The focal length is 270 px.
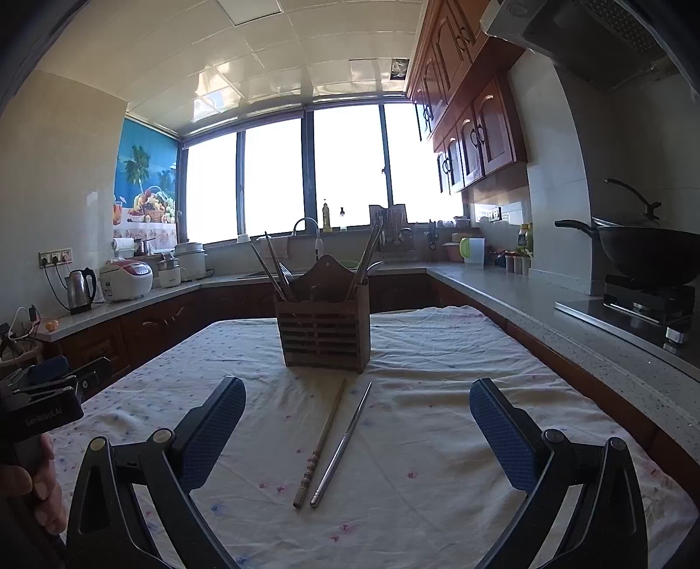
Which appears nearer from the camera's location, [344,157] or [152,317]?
[152,317]

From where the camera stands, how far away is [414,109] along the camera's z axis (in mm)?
1785

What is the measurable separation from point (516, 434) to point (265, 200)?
2458mm

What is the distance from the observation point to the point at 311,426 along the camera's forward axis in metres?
0.286

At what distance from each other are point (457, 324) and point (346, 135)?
6.822 ft

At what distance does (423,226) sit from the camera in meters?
1.818

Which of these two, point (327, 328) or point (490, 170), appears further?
point (490, 170)

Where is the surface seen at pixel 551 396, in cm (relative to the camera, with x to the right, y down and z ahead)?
(25.7, 12.5, 26.8)

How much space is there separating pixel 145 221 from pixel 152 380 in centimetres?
206.2

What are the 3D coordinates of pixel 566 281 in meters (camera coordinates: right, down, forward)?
(0.669, -0.060, 0.663)

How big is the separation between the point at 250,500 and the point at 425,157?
240.1 cm

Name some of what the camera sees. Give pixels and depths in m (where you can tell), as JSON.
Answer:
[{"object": "slatted wooden utensil holder", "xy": [326, 326], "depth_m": 0.422}, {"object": "wok", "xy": [648, 254]}, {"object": "wooden chopstick", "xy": [315, 454], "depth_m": 0.233}, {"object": "tablecloth", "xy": [438, 438], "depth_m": 0.246}, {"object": "countertop", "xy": [503, 289]}]

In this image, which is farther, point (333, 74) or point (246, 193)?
point (246, 193)

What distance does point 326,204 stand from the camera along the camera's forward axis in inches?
77.00

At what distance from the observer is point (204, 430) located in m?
0.069

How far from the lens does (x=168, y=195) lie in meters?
1.952

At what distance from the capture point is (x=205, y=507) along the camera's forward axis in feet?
0.503

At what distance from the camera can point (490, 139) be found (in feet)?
3.147
